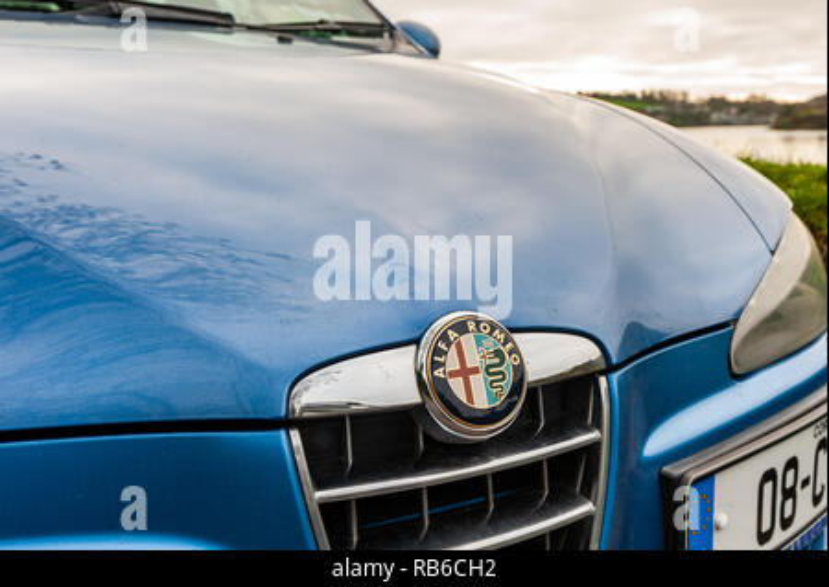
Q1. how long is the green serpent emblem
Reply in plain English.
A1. 3.6 cm end to end.

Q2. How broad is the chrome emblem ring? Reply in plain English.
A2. Probably around 8.8 cm.

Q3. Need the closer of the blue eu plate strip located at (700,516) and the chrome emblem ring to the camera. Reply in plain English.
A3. The chrome emblem ring, it seems.

